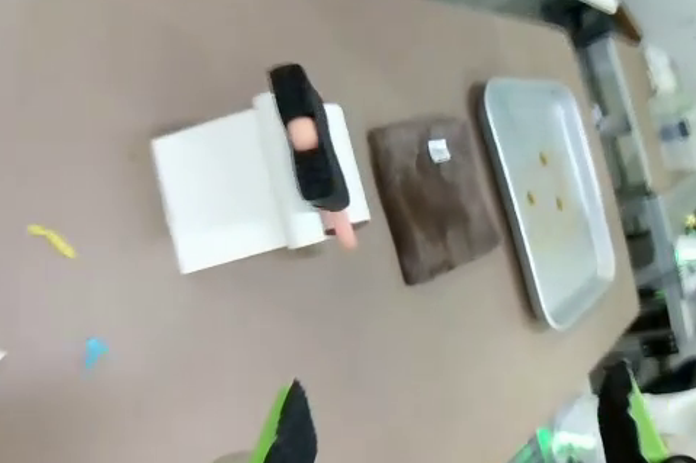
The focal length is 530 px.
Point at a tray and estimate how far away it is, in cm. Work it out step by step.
Pixel: (532, 121)
Endpoints: (519, 81), (584, 311)
Apparent size = √((584 - 519)² + (311 - 81)²) = 239 px
True size ≈ 35.7 cm
Distance = focal length · true size / apparent size = 530 · 35.7 / 239 = 79.2 cm
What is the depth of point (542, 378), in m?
0.684
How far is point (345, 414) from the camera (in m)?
0.444
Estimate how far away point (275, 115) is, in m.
0.344
